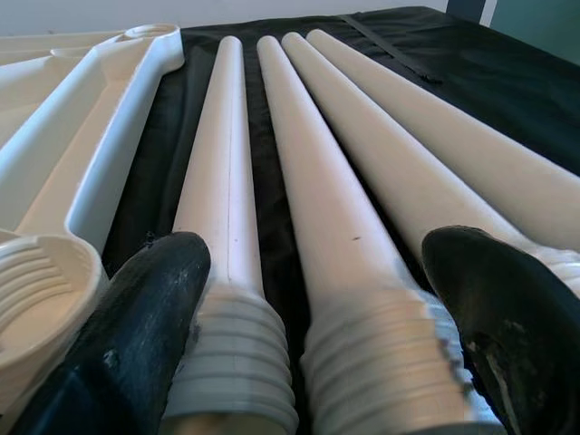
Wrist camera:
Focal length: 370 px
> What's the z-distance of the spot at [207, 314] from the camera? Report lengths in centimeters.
9.1
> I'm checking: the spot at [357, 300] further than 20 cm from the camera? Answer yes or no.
no
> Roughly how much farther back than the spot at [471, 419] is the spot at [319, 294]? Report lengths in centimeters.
4.5
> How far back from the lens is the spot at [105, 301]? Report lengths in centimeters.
6.4
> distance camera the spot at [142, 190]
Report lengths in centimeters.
19.7
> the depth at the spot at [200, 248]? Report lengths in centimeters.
9.2
